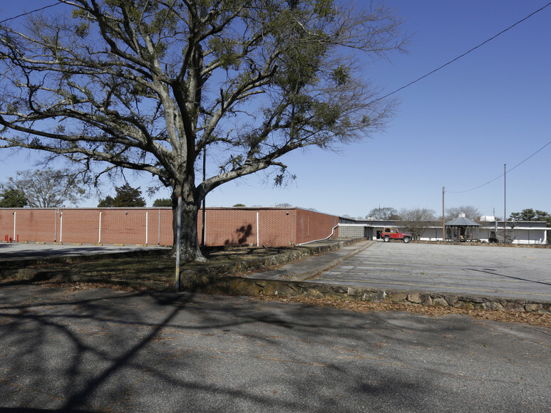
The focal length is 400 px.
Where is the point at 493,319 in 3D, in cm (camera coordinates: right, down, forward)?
(385, 200, 697)

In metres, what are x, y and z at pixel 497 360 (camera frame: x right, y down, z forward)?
(2.69, 1.87, 4.79)

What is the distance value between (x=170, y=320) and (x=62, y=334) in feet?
5.07

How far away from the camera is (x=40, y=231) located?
41152 millimetres

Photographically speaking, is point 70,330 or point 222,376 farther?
point 70,330

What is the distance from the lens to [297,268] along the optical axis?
14.5m

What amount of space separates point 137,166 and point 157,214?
801 inches

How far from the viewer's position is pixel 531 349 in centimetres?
526

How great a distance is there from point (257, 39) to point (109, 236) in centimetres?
2968

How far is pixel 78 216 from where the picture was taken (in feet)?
128

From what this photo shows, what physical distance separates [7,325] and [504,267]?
18.7 m

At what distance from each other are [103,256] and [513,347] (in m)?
15.0

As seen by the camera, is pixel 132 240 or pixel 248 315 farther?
pixel 132 240

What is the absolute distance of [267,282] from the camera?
8.90 m

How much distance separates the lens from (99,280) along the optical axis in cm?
950

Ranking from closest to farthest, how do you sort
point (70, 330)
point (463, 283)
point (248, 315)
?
point (70, 330) → point (248, 315) → point (463, 283)

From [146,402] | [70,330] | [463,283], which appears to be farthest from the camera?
[463,283]

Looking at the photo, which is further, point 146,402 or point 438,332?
point 438,332

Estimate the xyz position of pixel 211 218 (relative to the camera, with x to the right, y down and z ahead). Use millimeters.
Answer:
(-5533, 1081, 34308)

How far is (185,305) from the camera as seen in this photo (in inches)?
298

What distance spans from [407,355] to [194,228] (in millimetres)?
11903

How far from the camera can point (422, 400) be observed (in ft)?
11.8

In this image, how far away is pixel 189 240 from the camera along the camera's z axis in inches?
605
